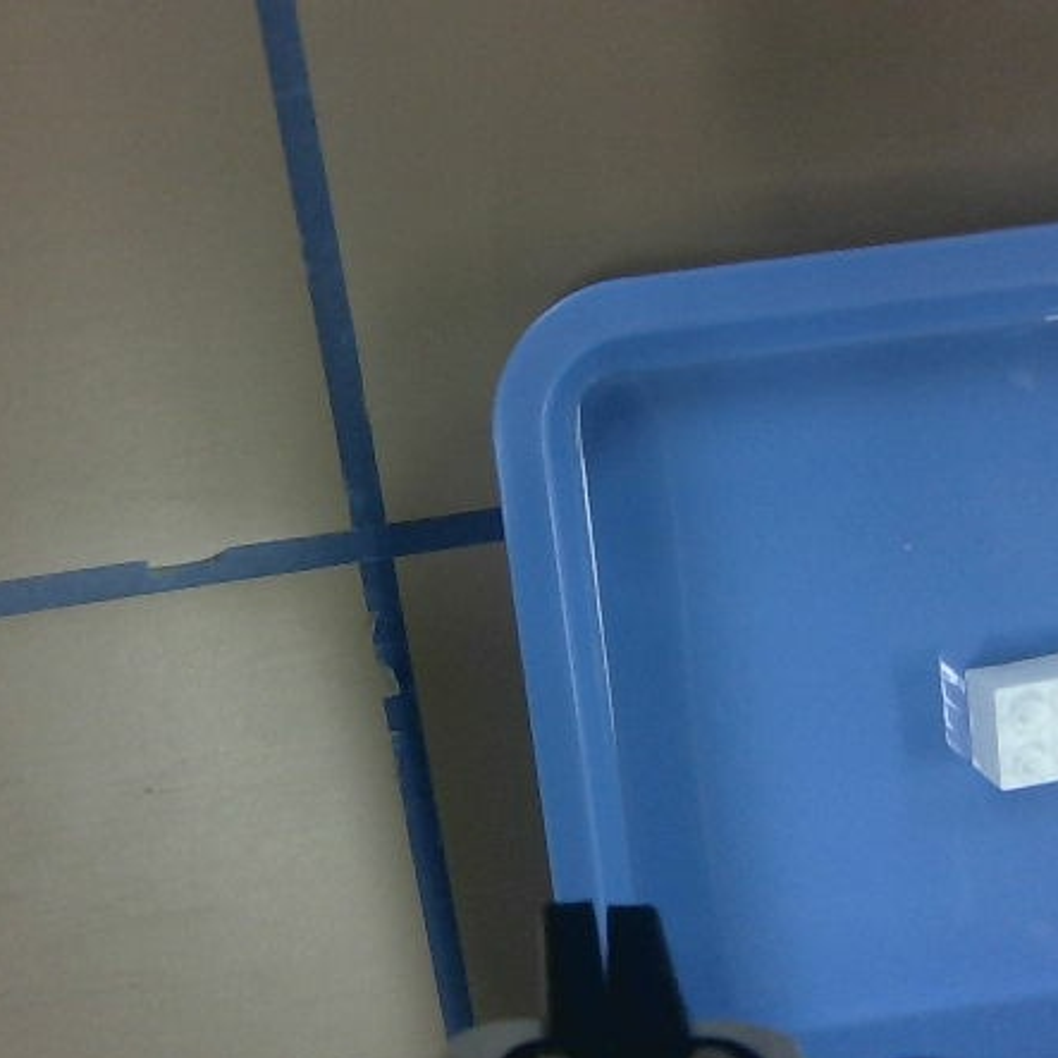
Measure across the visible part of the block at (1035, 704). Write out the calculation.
Real size ≈ 3.5 cm
Edges: (1031, 659), (1044, 781)
Size in pixels = √((1044 − 1031)² + (781 − 659)²) = 123 px
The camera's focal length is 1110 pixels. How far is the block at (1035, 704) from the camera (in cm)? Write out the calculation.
Depth = focal length × real size ÷ size in pixels = 1110 × 3.5 ÷ 123 = 31.6 cm
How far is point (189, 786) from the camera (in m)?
0.333
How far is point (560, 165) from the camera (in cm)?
29.8
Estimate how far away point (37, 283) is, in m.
0.299
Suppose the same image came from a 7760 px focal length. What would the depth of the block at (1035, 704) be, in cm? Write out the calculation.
Depth = focal length × real size ÷ size in pixels = 7760 × 3.5 ÷ 123 = 220.8 cm
